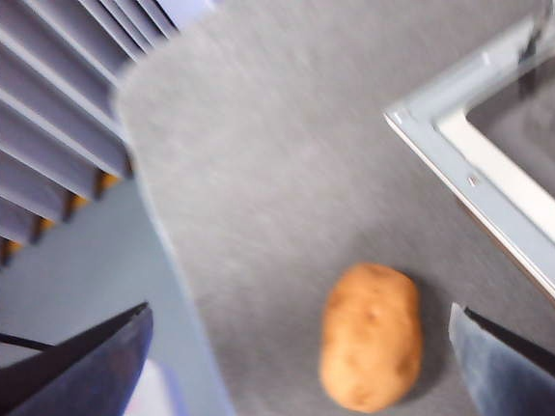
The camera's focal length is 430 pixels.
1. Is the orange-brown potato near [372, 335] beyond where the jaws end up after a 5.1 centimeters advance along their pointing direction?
Yep.
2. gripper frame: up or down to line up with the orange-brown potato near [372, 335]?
Down.
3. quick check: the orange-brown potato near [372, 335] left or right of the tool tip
Right.
